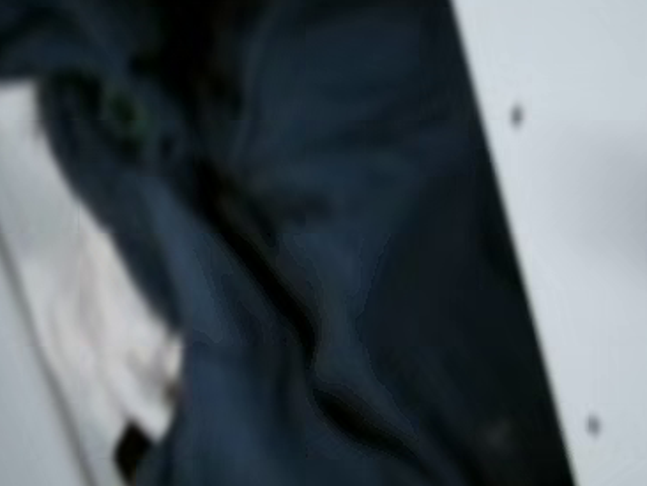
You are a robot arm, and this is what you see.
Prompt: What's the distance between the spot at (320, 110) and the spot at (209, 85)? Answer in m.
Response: 0.136

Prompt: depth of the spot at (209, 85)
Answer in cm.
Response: 50.7

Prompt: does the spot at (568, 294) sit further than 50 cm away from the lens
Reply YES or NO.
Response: NO

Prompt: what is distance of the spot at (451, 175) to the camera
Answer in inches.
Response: 15.8

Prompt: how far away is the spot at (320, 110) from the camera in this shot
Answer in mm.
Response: 417

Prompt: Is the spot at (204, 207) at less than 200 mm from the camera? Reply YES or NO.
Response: NO

